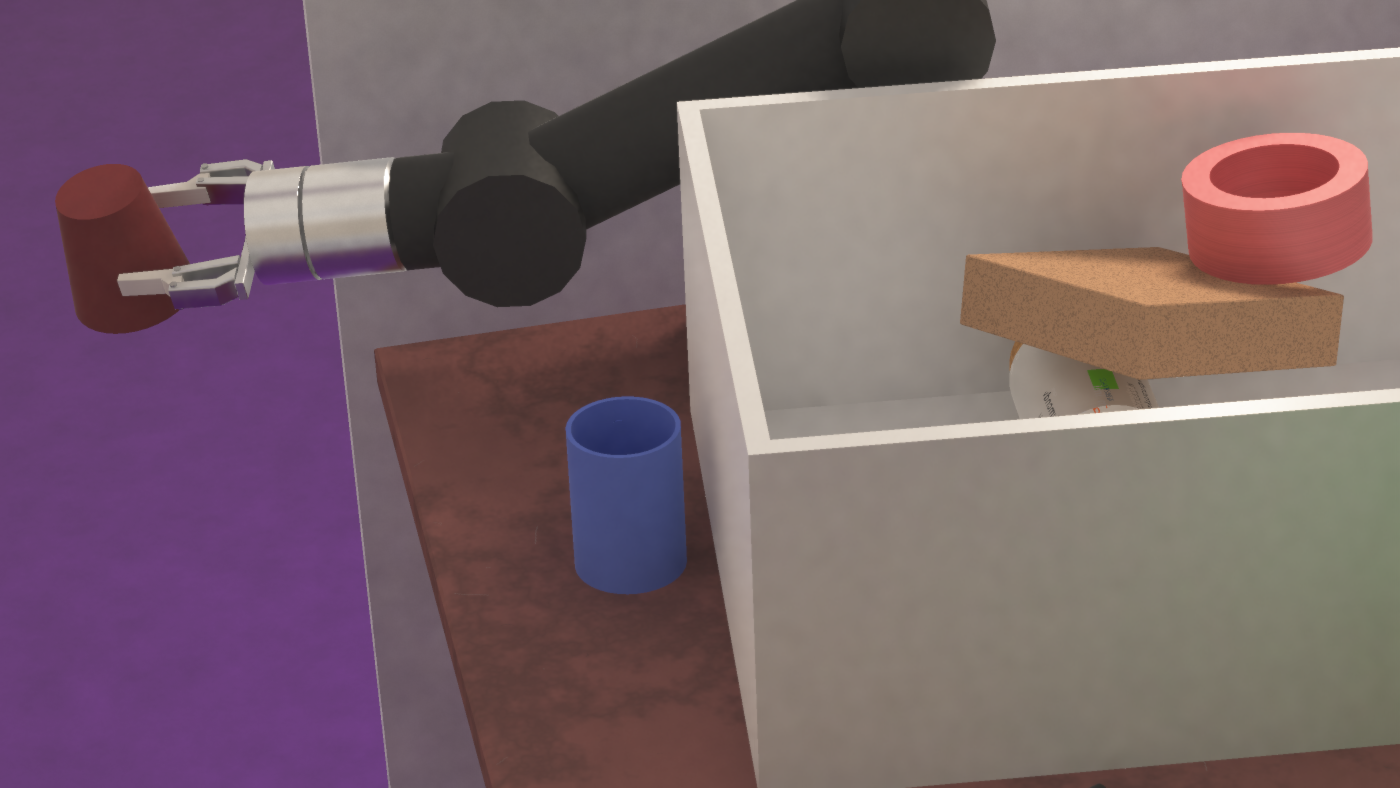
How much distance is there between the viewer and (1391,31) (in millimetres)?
2384

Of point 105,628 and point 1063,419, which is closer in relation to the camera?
point 1063,419

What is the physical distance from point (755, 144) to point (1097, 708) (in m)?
0.44

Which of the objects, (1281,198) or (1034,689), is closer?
(1034,689)

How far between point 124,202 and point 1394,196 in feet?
2.62

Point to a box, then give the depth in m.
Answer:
(1149, 313), 1.804 m

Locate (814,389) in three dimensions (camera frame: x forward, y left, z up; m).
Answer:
(2.064, -0.073, 0.003)

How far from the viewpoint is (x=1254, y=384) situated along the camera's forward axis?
6.807 feet

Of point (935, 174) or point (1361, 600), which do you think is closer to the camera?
point (1361, 600)

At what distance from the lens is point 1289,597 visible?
170.2 cm

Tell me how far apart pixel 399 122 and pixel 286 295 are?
186.8 centimetres

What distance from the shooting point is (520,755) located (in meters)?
1.78

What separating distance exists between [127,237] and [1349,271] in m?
0.78

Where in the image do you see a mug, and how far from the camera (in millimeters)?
[627, 494], 1870 millimeters

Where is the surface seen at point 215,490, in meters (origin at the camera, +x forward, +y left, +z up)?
(3.707, 0.554, -0.110)

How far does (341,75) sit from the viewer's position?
7.274 ft

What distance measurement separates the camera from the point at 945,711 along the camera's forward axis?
5.640ft

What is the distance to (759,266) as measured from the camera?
201.4 cm

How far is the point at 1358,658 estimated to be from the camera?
172.7 centimetres
